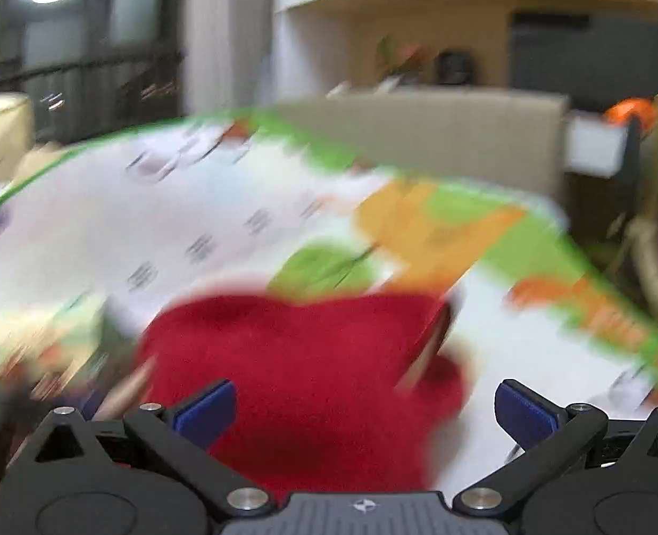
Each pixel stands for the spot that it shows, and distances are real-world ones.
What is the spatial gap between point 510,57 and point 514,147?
593 mm

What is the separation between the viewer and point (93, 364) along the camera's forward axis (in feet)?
1.219

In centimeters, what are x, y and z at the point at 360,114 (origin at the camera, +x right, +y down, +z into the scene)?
(11.9, -62.6, 154.0)

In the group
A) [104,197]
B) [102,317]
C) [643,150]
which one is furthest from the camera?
[643,150]

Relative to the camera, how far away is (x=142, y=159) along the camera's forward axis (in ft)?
1.917

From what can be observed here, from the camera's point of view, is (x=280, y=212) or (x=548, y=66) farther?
(x=548, y=66)

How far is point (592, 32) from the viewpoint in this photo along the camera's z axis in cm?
112.2

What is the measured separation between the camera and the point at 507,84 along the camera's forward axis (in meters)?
1.441

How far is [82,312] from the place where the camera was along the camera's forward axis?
45.3 cm

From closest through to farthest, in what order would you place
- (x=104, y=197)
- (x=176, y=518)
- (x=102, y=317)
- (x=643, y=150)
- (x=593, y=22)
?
(x=176, y=518), (x=102, y=317), (x=104, y=197), (x=643, y=150), (x=593, y=22)

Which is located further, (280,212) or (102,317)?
(280,212)

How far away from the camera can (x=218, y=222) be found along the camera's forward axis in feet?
1.962

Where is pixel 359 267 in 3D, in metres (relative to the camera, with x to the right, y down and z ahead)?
(0.046, 0.000, 0.598)

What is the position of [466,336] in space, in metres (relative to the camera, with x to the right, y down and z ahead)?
(0.159, 0.079, 0.436)

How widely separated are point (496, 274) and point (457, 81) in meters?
1.432

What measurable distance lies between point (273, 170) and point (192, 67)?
6.994ft

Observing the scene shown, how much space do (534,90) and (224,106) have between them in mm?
1935

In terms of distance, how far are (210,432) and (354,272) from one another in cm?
48.7

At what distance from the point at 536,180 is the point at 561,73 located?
0.583 m

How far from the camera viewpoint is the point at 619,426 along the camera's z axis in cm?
7.0

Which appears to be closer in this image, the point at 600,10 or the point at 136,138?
the point at 136,138

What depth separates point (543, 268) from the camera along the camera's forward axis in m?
0.584

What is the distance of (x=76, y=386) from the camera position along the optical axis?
1.099 feet
